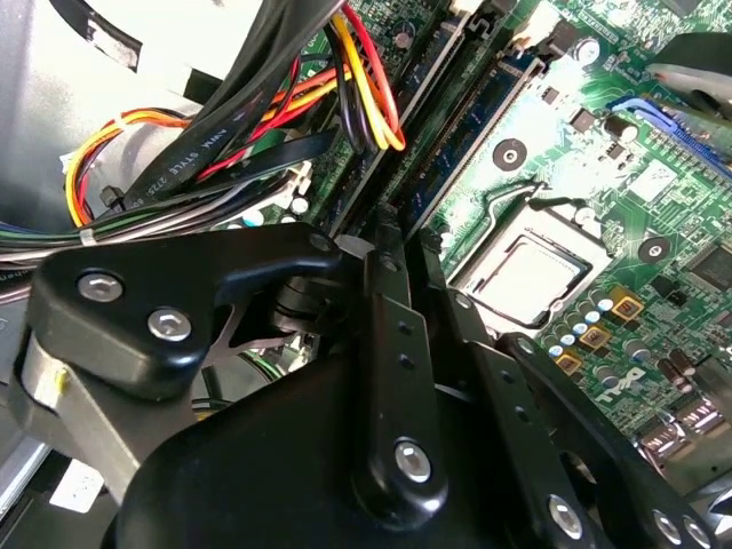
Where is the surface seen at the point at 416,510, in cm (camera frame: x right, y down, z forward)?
(0.7, 3.1, 6.0)

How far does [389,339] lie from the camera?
0.286 ft

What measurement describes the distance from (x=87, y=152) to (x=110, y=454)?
0.430ft

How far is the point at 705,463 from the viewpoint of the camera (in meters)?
0.215

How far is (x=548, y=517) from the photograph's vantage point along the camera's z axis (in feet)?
0.209

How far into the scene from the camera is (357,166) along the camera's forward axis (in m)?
0.148

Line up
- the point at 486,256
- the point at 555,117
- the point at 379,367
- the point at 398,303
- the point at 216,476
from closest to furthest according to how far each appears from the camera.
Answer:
the point at 216,476 < the point at 379,367 < the point at 398,303 < the point at 555,117 < the point at 486,256

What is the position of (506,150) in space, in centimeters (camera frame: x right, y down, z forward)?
(5.0, -4.3, 15.9)

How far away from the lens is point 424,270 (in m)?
0.133

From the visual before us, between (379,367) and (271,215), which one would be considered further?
(271,215)

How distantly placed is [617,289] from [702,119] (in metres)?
0.089

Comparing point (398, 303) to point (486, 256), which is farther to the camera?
point (486, 256)

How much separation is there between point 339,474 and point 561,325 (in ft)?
0.511

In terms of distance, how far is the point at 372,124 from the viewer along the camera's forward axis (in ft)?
0.304

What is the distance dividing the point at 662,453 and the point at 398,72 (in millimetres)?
231

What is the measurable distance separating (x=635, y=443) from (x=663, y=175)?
15.0 centimetres

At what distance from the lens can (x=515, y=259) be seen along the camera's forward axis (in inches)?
6.94

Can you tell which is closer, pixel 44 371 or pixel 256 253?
pixel 44 371

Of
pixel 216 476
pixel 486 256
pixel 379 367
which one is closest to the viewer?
pixel 216 476

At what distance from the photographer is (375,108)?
0.299 ft

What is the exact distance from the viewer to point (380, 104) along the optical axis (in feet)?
0.301

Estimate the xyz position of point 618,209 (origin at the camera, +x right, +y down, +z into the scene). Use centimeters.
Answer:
(9.6, -2.4, 17.0)

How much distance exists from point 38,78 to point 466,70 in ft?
0.513
